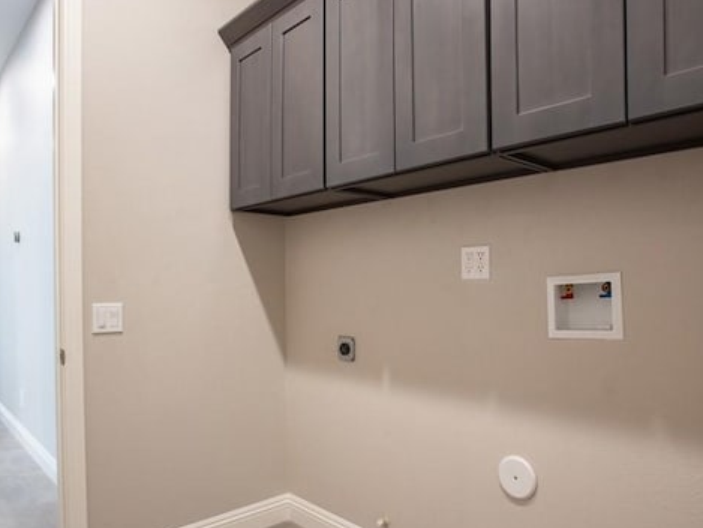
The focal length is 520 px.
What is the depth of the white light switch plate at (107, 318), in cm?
200.2
